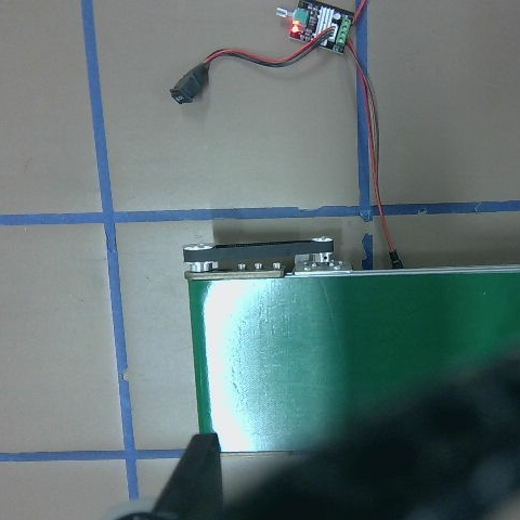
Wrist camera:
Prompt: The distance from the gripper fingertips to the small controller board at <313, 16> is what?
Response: 38.8cm

